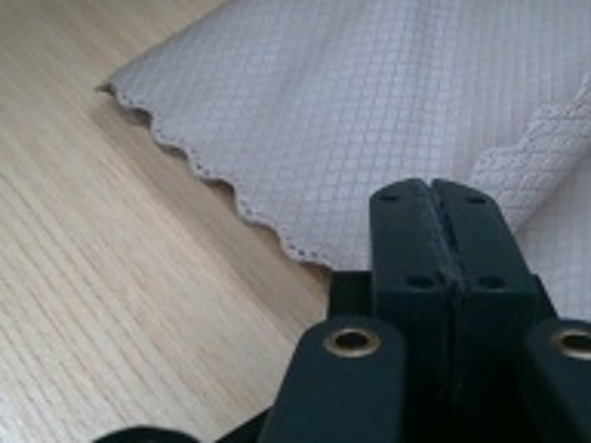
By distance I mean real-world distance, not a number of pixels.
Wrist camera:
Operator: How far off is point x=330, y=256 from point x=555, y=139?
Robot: 0.057m
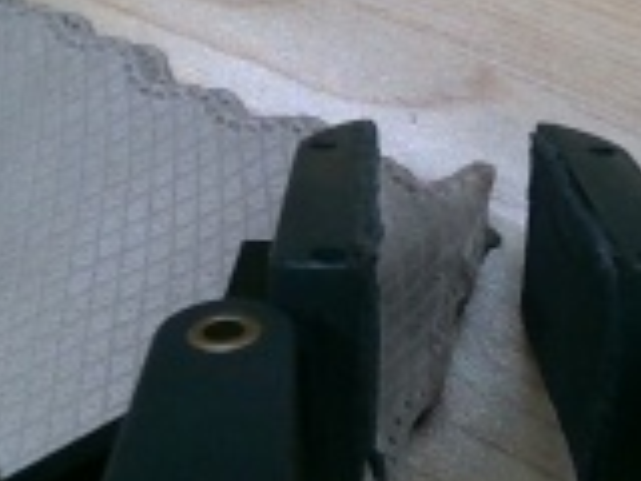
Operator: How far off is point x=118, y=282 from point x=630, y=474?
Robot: 0.057m
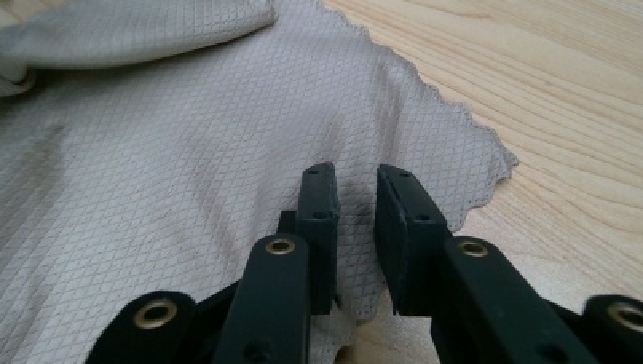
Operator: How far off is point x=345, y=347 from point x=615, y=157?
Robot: 0.121m
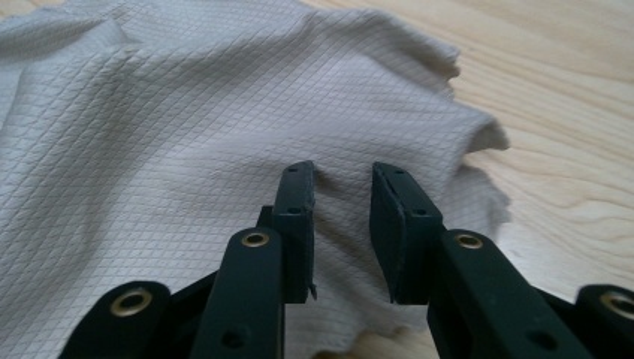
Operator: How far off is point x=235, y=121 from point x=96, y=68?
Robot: 0.050m
